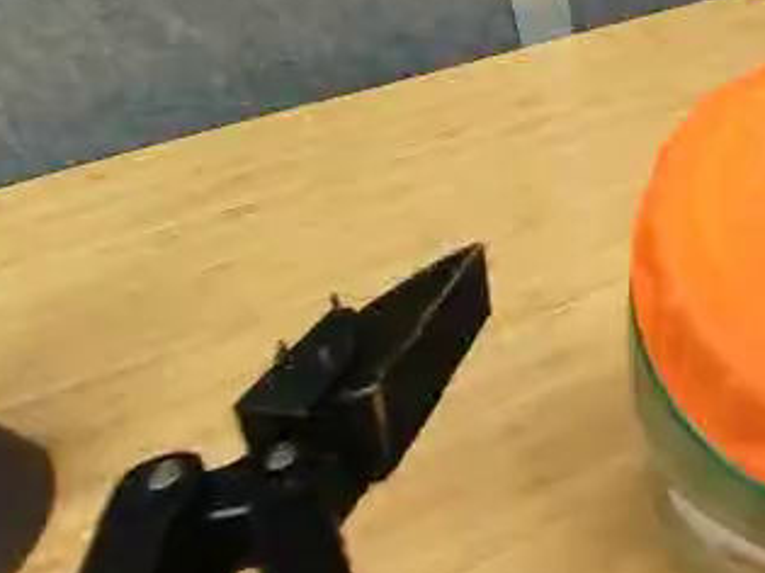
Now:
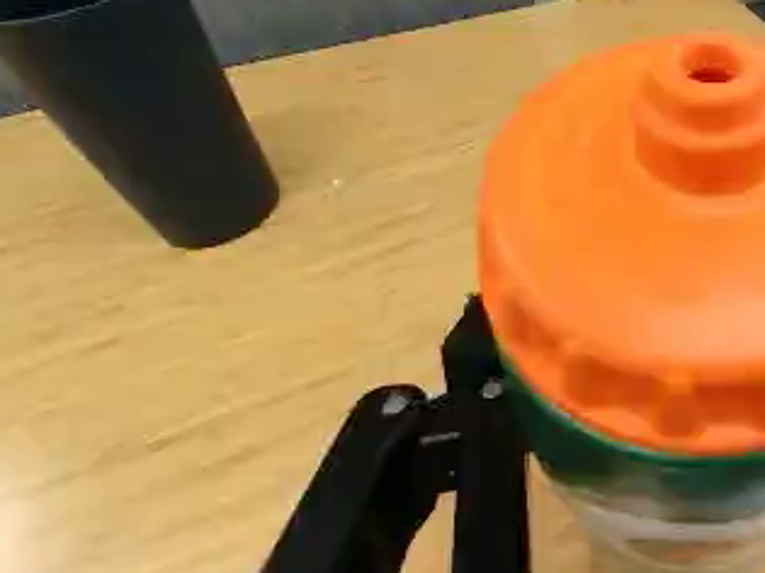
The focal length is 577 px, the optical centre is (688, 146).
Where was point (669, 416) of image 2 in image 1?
moved
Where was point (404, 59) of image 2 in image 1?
[305, 166]
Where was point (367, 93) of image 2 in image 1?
[235, 245]
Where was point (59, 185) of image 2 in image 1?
out of view
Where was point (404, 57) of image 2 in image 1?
[306, 160]
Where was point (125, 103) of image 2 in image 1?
out of view
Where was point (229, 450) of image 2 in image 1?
out of view
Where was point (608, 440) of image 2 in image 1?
on the gripper
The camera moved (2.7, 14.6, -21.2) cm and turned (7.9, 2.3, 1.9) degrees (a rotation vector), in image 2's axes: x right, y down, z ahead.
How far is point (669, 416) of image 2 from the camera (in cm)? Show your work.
In image 1: it moved, so can't triangulate
Depth ≈ 6.9 cm
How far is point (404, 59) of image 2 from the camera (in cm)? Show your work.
In image 1: (305, 166)
Lens distortion: small
Without the rotation = (305, 166) rotated by (-7.9, -2.3, -1.9) degrees = (266, 262)
Disparity in y = 262 − 59 = 203 px
Pixels from centre = 262 − 146 = 116 px
Depth = (focal length × move down − pixels from centre × move ahead) ÷ disparity = (577 × 14.6 − 116 × (-21.2)) ÷ 203 = (8424.2 − (-2459.2)) ÷ 203 = 10883.4 ÷ 203 = 53.6 cm
